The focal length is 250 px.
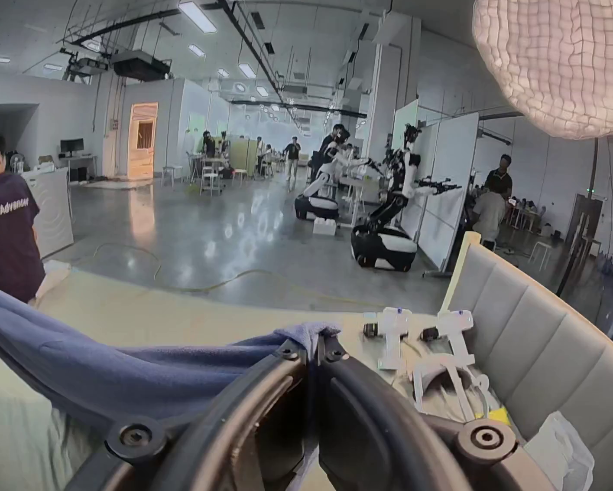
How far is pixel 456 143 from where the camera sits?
221.7 cm

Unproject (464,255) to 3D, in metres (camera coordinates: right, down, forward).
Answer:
(0.621, 0.046, 0.840)

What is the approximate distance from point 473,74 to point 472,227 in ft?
18.405

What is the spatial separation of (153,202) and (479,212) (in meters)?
5.234

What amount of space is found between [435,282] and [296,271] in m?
1.449

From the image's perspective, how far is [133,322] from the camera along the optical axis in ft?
2.270

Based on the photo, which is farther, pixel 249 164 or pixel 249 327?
pixel 249 164

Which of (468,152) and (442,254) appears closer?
(468,152)

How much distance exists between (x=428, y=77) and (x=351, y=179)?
427.6cm

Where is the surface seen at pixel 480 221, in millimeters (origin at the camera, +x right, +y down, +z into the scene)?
(2221, -275, 2629)

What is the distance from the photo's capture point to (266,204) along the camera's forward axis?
15.092 ft

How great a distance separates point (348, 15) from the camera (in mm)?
4089

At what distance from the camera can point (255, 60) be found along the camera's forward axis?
18.128ft

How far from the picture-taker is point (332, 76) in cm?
626.3

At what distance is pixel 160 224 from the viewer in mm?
3050

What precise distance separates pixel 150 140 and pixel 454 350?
7967 mm

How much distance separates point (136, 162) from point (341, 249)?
21.859 ft

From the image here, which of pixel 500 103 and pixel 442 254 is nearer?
pixel 442 254

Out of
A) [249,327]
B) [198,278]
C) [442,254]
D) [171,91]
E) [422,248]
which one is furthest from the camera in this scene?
[171,91]

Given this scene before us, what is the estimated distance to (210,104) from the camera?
611.1 cm

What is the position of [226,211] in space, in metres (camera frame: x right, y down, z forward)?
(-1.329, -0.555, 3.936)

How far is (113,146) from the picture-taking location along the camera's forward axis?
5300mm

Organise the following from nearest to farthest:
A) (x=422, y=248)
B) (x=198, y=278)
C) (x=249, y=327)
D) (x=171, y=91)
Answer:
(x=249, y=327), (x=198, y=278), (x=422, y=248), (x=171, y=91)
